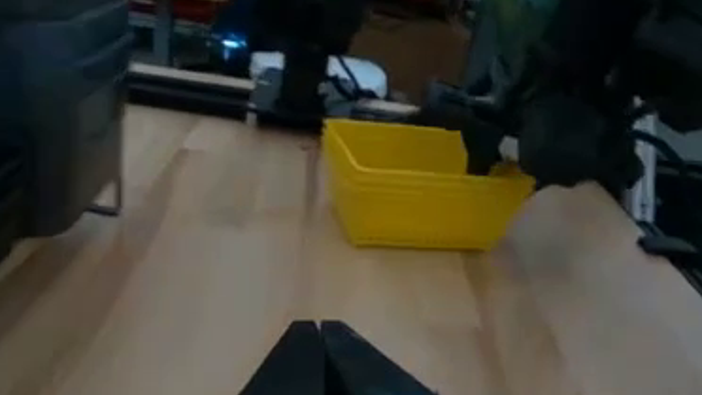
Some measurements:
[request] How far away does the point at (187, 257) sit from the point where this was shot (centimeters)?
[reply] About 44.7cm.
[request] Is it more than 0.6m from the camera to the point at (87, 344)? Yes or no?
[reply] No.
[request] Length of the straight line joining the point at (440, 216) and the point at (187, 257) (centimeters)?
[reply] About 20.9cm.
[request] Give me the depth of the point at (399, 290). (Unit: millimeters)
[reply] About 466mm.
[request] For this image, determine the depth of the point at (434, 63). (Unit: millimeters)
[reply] About 2628mm.
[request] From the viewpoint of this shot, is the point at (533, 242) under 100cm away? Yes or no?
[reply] Yes.
